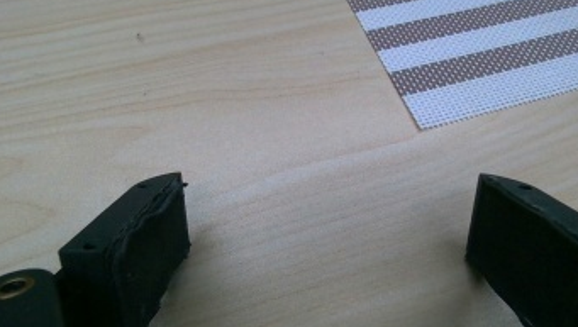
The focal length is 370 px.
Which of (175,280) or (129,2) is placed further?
(129,2)

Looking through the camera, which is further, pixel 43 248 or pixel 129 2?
pixel 129 2

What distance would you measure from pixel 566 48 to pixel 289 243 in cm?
13.0

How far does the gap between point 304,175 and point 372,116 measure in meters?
0.032

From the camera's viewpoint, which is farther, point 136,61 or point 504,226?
point 136,61

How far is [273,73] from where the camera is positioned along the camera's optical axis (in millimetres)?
135

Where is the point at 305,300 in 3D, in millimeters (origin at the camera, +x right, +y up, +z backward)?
(4, -36, -94)

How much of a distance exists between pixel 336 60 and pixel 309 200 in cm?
5.8

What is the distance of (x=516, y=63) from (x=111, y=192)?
147 mm

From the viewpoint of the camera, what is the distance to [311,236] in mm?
103

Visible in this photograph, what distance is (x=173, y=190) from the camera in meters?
0.082

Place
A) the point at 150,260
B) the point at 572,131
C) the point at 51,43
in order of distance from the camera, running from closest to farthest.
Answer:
the point at 150,260 < the point at 572,131 < the point at 51,43

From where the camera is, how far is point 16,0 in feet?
0.521

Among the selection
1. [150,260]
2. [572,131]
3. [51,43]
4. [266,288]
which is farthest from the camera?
[51,43]

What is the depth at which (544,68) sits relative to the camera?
13.3 cm

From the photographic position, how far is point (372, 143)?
0.390ft

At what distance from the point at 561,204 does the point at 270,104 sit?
0.289 ft

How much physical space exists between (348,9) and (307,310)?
0.119m

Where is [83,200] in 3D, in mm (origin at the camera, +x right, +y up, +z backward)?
(-61, -11, -111)

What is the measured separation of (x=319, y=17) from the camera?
0.491 ft

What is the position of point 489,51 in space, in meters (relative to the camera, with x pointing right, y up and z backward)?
(0.076, 0.042, -0.138)

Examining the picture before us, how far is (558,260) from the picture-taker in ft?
0.196

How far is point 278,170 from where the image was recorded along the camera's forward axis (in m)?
0.115
